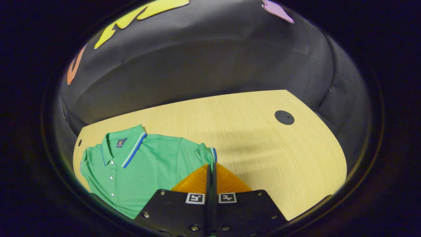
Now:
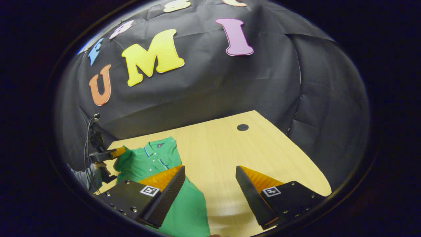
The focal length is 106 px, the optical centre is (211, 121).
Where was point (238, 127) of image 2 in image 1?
[277, 116]
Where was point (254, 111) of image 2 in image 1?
[287, 92]
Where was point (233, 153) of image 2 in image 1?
[282, 183]
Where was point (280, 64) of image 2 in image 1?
[318, 46]
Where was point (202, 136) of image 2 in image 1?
[203, 131]
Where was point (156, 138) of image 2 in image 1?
[119, 125]
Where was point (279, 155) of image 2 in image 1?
[332, 175]
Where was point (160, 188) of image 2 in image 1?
on the gripper
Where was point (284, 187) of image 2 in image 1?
on the gripper
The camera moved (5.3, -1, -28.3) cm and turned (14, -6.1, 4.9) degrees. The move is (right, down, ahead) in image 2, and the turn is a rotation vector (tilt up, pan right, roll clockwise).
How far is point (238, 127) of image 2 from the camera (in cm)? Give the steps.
Match in image 1: (277, 116)
Lens distortion: too large to triangulate
Depth by eye ≈ 47.3 cm
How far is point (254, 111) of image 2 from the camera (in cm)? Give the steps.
Match in image 1: (287, 92)
Lens distortion: too large to triangulate
Depth by eye ≈ 57.7 cm
